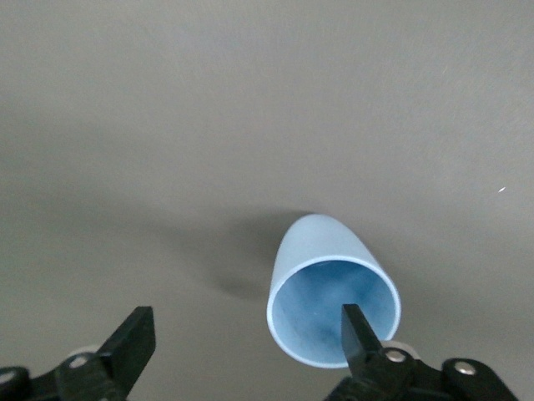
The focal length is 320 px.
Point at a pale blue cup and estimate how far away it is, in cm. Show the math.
Location: (309, 255)
Edges: (272, 335), (372, 257)
Span in pixels = √((372 − 272)² + (335 − 257)²) = 127 px
True span ≈ 7.4 cm
Depth = focal length × true span ÷ span in pixels = 320 × 7.4 ÷ 127 = 18.6 cm
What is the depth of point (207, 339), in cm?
32.4
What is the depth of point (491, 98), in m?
0.26
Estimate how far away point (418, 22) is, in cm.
24.3
